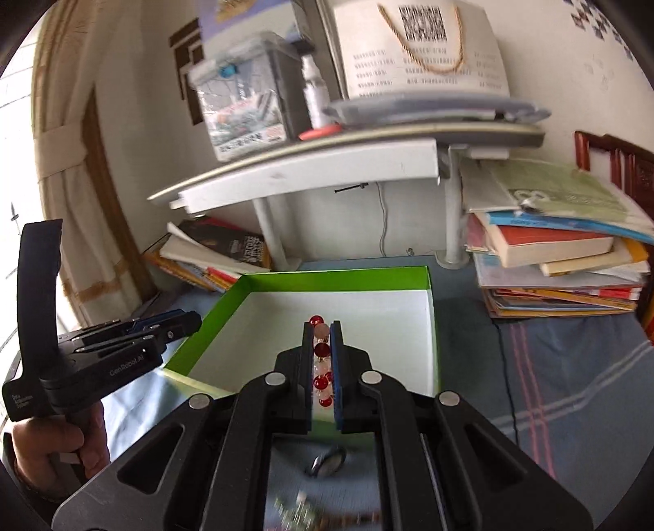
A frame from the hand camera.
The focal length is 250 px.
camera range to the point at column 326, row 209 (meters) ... 0.502
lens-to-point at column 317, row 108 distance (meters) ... 0.291
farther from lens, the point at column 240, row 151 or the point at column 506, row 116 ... point at column 240, row 151
